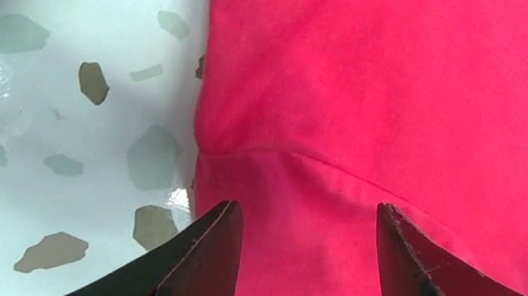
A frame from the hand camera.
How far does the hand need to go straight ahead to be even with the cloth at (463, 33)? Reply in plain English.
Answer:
Ignoring sideways offset, the cloth at (463, 33) is ahead of the fingertips along the approach axis by 9.1 cm.
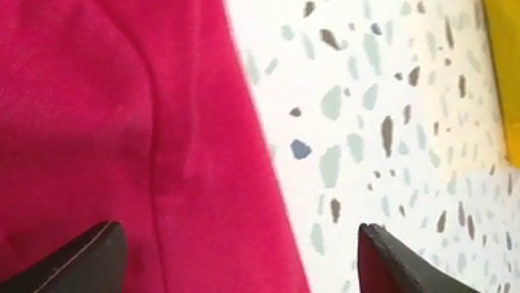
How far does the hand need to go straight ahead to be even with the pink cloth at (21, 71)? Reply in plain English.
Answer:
Ignoring sideways offset, the pink cloth at (21, 71) is ahead of the fingertips along the approach axis by 3.0 cm.
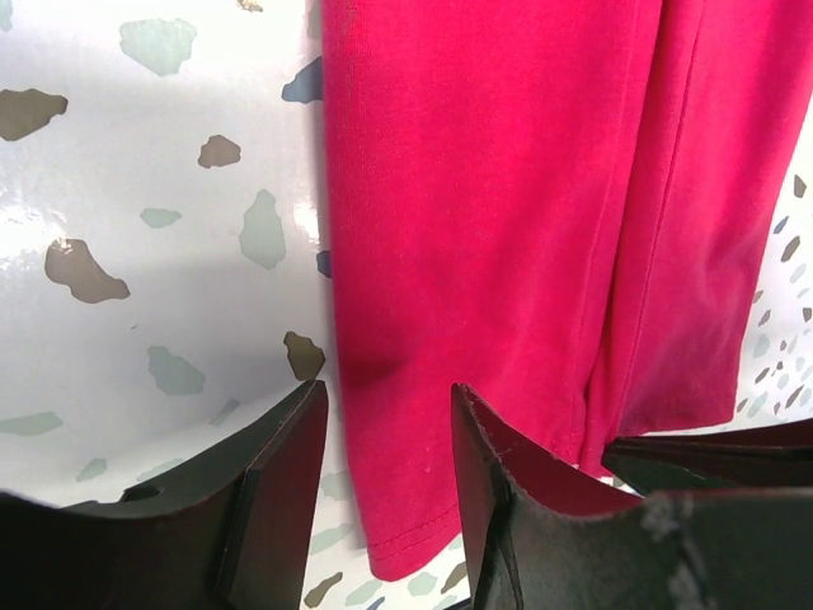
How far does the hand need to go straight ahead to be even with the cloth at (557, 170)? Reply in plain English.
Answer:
Ignoring sideways offset, the cloth at (557, 170) is ahead of the fingertips along the approach axis by 6.5 cm.
